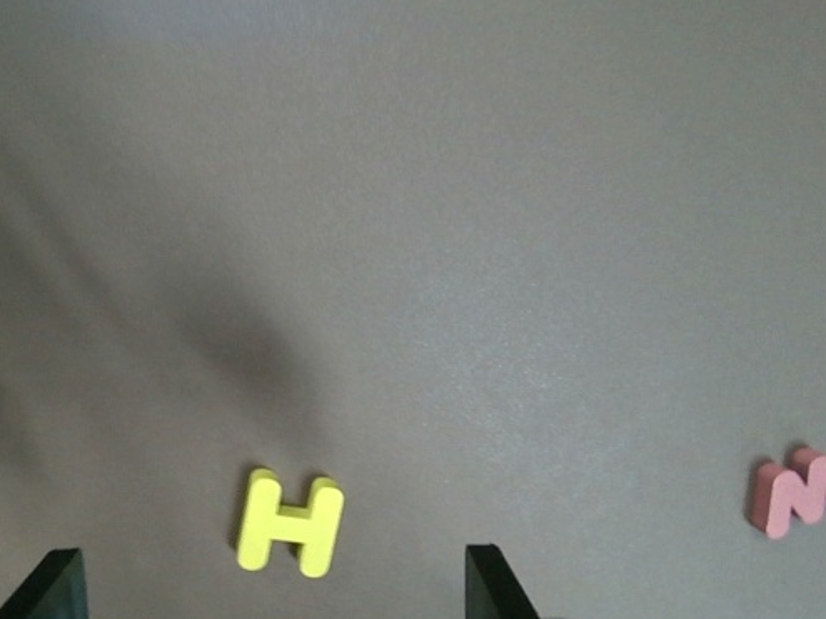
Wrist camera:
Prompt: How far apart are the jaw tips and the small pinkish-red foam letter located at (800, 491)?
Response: Estimated at 7.7in.

